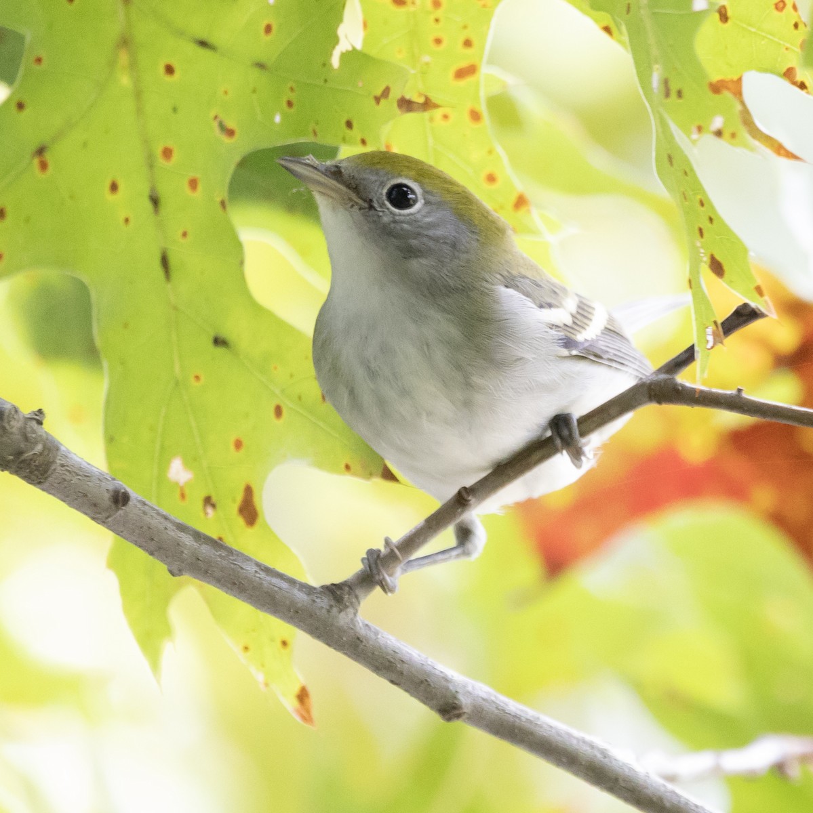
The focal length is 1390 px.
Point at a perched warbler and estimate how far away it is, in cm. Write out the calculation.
Pixel: (455, 334)
Edge pixels: (312, 158), (565, 484)
Span in the image = sqrt((565 - 312)^2 + (484 - 158)^2) = 413 px
Real span: about 7.3 cm
Depth = focal length * real span / span in the image = 1390 * 7.3 / 413 = 24.6 cm
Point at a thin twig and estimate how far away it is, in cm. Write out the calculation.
Pixel: (538, 459)
Edge pixels: (346, 582), (763, 312)
Span in the image = sqrt((763 - 346)^2 + (582 - 312)^2) = 497 px
Real span: about 7.9 cm
Depth = focal length * real span / span in the image = 1390 * 7.9 / 497 = 22.1 cm
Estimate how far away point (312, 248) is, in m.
0.259
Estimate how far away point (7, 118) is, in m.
0.218
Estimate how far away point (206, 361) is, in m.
0.234
